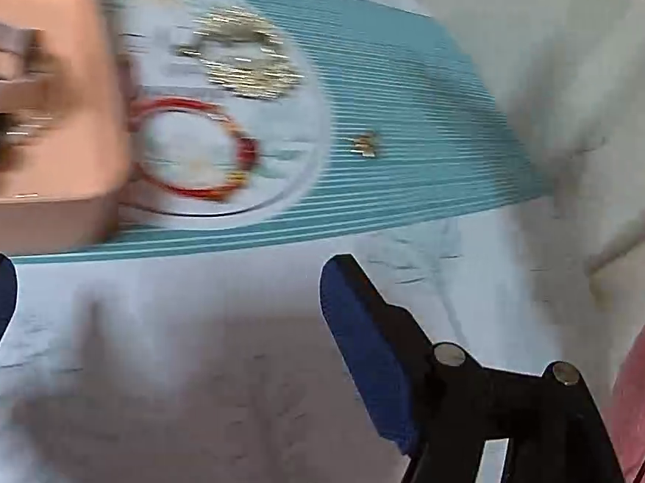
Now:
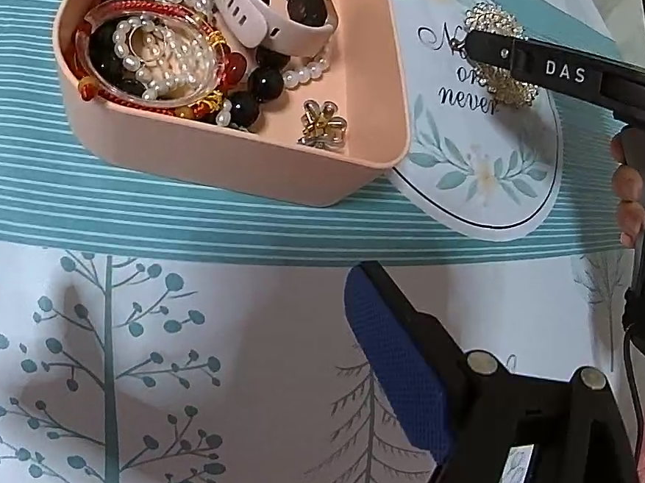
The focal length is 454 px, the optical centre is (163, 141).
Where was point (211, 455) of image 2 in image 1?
out of view
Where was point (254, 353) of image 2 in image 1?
out of view
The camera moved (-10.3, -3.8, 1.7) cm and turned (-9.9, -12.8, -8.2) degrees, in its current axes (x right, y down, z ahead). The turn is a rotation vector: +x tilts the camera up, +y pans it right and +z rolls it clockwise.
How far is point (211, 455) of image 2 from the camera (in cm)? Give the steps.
In image 1: out of view, so can't triangulate
Estimated depth: about 13.0 cm
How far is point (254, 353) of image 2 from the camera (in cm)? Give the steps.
In image 1: out of view, so can't triangulate
Estimated depth: about 14.8 cm
